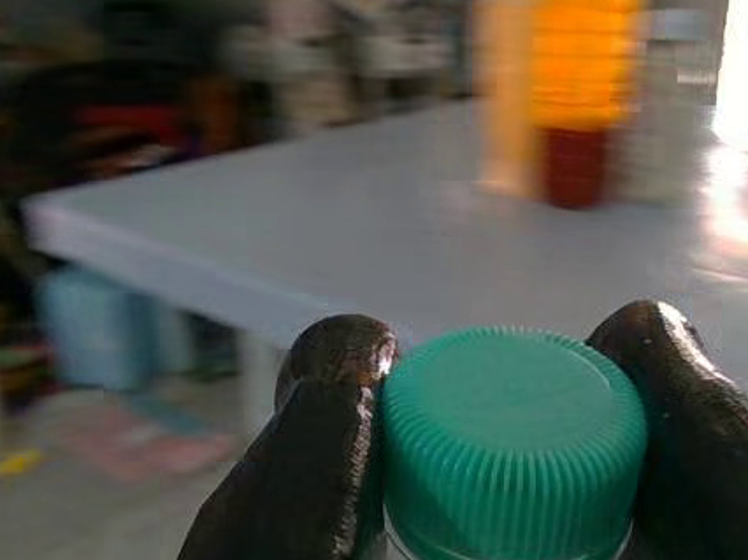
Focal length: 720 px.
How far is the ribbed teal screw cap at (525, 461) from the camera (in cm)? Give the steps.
Actual size ≈ 2.6 cm
Edge pixels: (387, 461), (641, 461)
Size in pixels = 641 − 387 = 254 px
Depth = focal length × actual size ÷ size in pixels = 720 × 2.6 ÷ 254 = 7.4 cm
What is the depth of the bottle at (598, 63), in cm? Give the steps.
Actual size ≈ 7.9 cm
Edge pixels: (532, 55), (636, 68)
Size in pixels = √((636 − 532)² + (68 − 55)²) = 105 px
Depth = focal length × actual size ÷ size in pixels = 720 × 7.9 ÷ 105 = 54.2 cm
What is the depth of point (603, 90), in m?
0.528
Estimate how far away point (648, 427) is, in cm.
7.5
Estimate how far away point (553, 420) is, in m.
0.074
